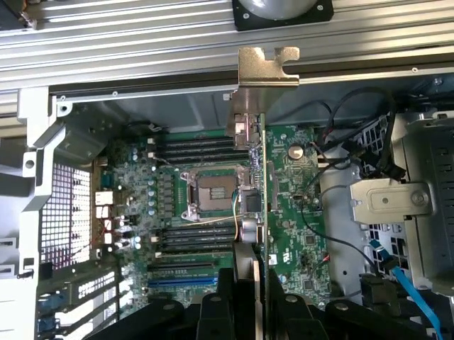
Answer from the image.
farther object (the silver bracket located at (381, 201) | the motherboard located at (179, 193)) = motherboard
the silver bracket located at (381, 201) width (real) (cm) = 4.6
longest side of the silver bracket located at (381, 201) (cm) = 8.3
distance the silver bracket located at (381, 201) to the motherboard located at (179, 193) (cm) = 25.3
